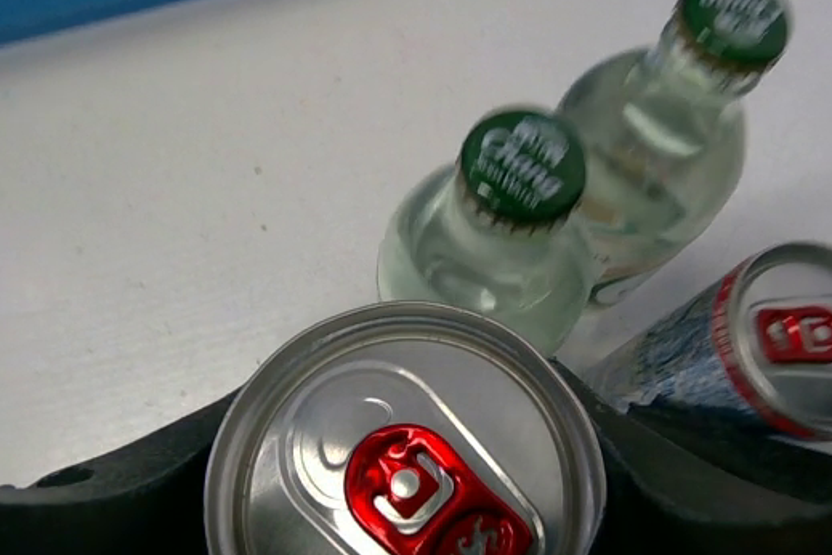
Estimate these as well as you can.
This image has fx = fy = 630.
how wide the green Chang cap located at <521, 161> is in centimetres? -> 2.5 centimeters
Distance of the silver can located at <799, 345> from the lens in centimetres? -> 15.7 centimeters
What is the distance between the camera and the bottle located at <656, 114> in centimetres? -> 16.6 centimeters
